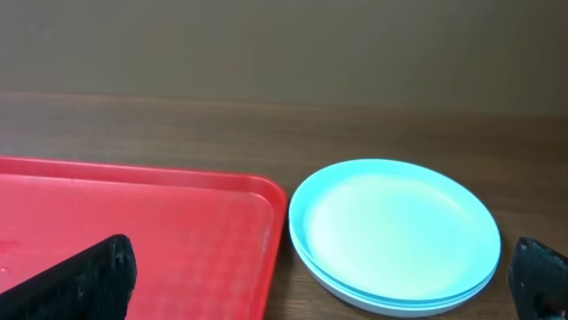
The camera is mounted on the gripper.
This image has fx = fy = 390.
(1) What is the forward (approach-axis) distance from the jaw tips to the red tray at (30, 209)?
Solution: around 9.0 inches
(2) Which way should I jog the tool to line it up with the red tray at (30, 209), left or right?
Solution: left
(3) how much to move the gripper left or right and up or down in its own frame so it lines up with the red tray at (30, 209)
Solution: 11.3 inches to the left, 6.8 inches down
